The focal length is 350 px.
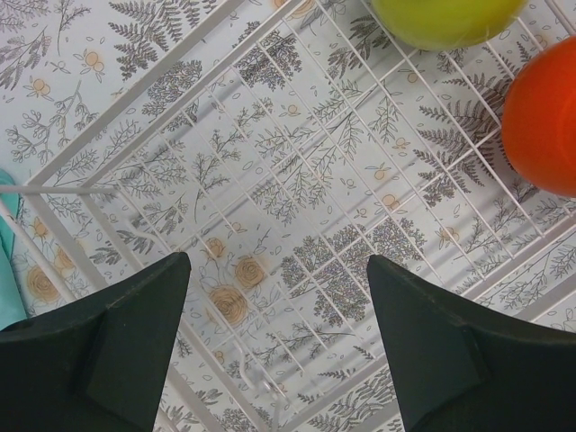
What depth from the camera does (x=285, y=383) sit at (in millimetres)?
335

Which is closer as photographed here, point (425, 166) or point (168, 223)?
point (425, 166)

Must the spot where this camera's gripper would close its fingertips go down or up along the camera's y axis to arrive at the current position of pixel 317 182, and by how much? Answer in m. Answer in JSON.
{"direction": "up", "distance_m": 0.051}

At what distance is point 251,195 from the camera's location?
1.060ft

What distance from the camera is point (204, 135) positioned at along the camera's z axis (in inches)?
12.68

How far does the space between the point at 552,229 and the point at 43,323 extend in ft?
1.206

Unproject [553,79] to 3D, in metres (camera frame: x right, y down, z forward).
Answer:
(0.169, -0.087, 0.217)

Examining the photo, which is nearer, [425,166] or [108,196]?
[425,166]

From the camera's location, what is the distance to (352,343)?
0.327 metres

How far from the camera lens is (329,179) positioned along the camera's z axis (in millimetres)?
317

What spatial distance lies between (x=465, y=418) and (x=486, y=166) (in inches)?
9.98

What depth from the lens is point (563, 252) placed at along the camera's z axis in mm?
307

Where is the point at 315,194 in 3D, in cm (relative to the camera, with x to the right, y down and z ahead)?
(3.1, -2.2, 31.9)

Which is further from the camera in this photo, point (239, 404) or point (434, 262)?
point (239, 404)

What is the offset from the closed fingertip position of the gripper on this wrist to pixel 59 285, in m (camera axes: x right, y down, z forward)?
(-0.122, 0.019, 0.045)

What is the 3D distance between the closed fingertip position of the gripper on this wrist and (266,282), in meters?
0.184

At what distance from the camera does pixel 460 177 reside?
0.308 meters

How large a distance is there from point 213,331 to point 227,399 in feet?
0.226

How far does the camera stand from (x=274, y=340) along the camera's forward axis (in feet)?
1.091

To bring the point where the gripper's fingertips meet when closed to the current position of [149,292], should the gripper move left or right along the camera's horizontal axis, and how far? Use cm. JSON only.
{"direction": "left", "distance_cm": 3.8}

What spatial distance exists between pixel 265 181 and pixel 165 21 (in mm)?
171

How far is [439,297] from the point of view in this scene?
0.096 m

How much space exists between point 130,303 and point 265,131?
0.247 metres

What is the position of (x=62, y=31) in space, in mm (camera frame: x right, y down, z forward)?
(-203, -174, 324)

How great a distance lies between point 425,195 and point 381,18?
14.9 centimetres
